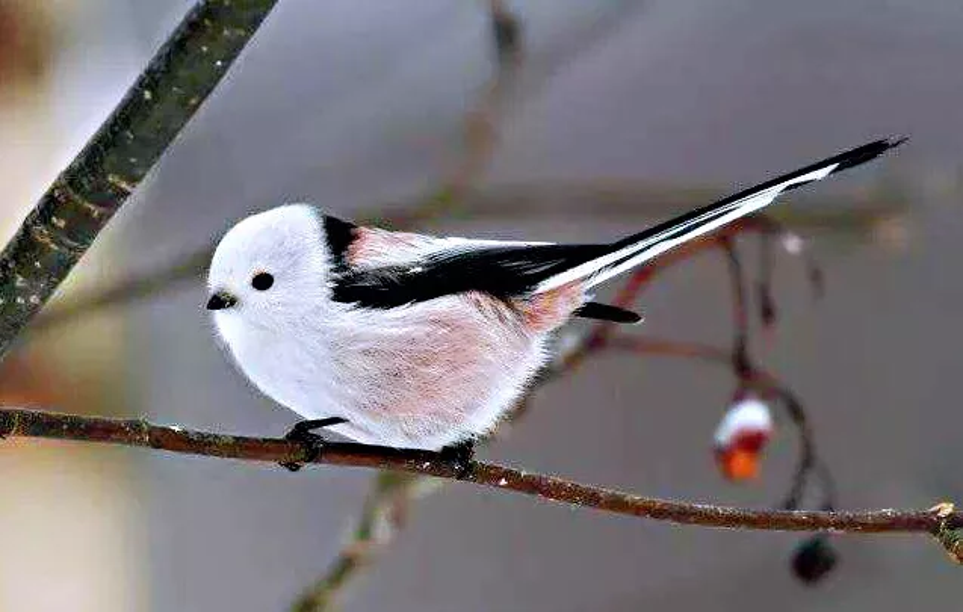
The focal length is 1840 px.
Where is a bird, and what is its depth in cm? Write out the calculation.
Location: (424, 315)
Endpoints: (230, 351), (901, 139)
Apparent span = √((901 − 230)² + (351 − 139)²) = 704 px
True span ≈ 13.4 cm
Distance = focal length × true span ÷ apparent span = 1840 × 13.4 ÷ 704 = 35.0 cm
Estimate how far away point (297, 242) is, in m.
0.34
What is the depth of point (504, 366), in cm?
36.3
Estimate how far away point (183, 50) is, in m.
0.25
